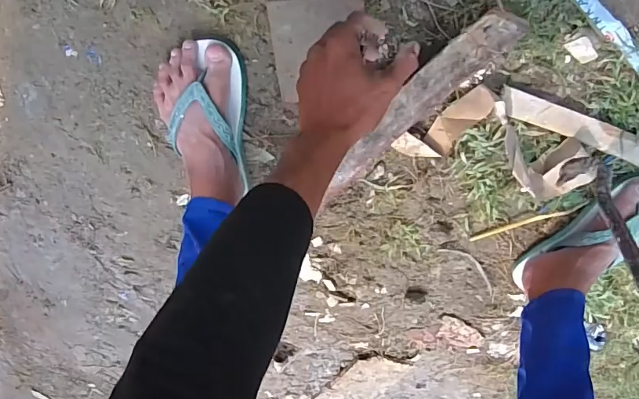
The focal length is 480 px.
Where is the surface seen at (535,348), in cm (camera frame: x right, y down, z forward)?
(27.4, 18.0, 54.6)

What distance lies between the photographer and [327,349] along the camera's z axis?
39.33 inches

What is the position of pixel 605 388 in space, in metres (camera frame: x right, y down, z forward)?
(0.665, 0.409, 0.910)

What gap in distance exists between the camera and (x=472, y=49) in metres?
0.459

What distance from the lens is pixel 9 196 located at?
0.825 m

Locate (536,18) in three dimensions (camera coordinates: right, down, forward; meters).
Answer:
(0.230, -0.210, 0.468)

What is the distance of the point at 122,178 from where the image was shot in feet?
2.430

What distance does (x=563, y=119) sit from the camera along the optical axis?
52.3 centimetres

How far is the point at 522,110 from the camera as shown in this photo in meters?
0.541

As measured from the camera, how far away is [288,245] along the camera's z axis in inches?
13.83

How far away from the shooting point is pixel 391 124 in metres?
0.537

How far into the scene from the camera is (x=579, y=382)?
0.485m
